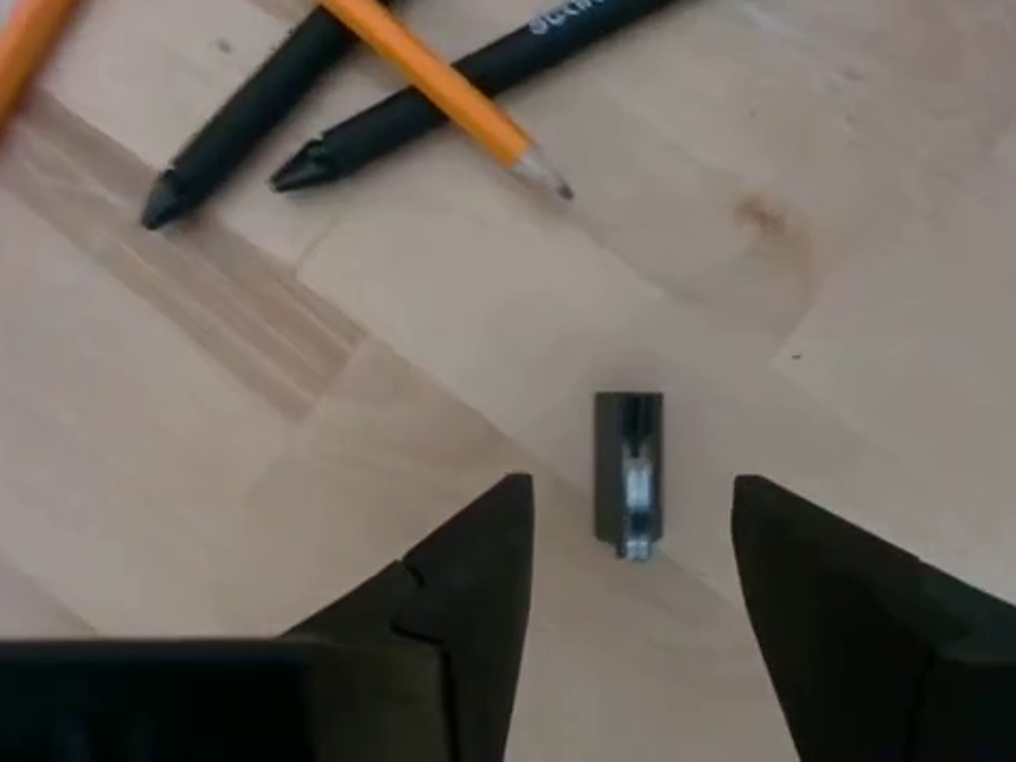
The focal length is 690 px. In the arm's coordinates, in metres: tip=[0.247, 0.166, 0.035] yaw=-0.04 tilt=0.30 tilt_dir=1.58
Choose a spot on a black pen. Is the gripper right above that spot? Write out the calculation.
Black pen: at (415, 113)
Spot straight below the gripper: (617, 458)
Error right in the image: about -0.044 m
Error up in the image: about 0.074 m
Image right, in the arm's axes = (cos(yaw), sin(yaw)) = (cos(-0.04), sin(-0.04)) = (0.999, -0.040)
Image up, in the arm's axes = (-sin(yaw), cos(yaw)) = (0.040, 0.999)
Move = error right * image right + error up * image up = -0.044 * (0.999, -0.040) + 0.074 * (0.040, 0.999) = (-0.041, 0.076) m
Target = tip + move = (0.247, 0.166) + (-0.041, 0.076) = (0.206, 0.242) m
Distance to move = sqrt((-0.041)^2 + 0.076^2) = 0.086 m
Lined up (within 0.02 m)? 0.086 >= 0.02, so no
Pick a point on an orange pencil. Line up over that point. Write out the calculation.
Orange pencil: at (28, 34)
Spot straight below the gripper: (617, 458)
Error right in the image: about -0.131 m
Error up in the image: about 0.092 m
Image right, in the arm's axes = (cos(yaw), sin(yaw)) = (cos(-0.04), sin(-0.04)) = (0.999, -0.040)
Image up, in the arm's axes = (-sin(yaw), cos(yaw)) = (0.040, 0.999)
Move = error right * image right + error up * image up = -0.131 * (0.999, -0.040) + 0.092 * (0.040, 0.999) = (-0.127, 0.097) m
Target = tip + move = (0.247, 0.166) + (-0.127, 0.097) = (0.120, 0.263) m
Distance to move = sqrt((-0.127)^2 + 0.097^2) = 0.160 m
Lined up to begin with (within 0.02 m)? 0.160 >= 0.02, so no
